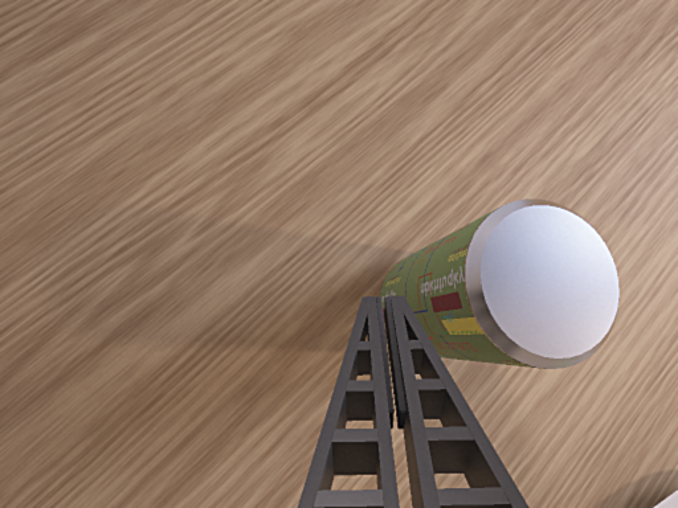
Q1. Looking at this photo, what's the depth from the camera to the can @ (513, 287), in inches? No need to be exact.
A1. 6 in

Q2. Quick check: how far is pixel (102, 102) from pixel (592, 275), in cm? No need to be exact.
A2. 28 cm

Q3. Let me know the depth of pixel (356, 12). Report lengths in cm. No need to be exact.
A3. 31 cm

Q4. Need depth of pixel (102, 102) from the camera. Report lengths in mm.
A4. 264 mm

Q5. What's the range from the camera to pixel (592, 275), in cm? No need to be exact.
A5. 16 cm

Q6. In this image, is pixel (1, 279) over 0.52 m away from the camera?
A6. no

